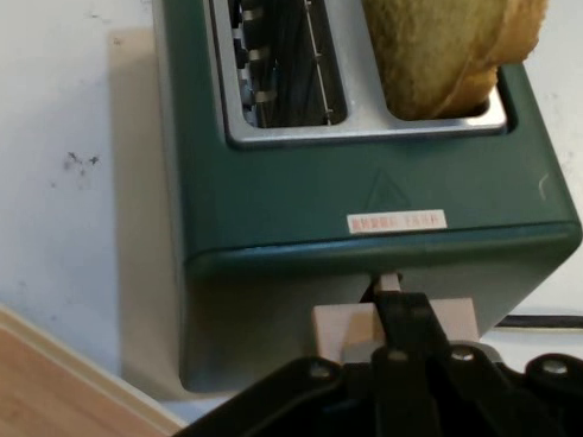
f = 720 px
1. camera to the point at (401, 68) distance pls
26.1 centimetres
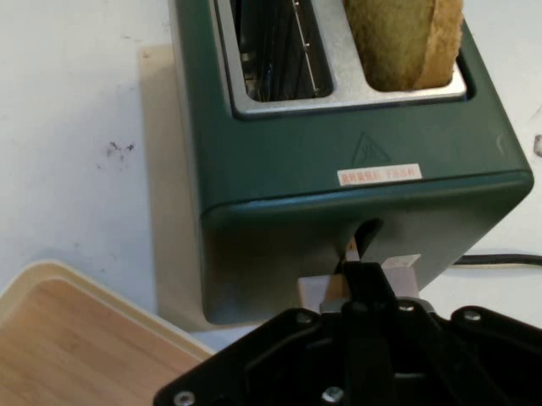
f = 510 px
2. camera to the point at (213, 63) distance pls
20.4 centimetres
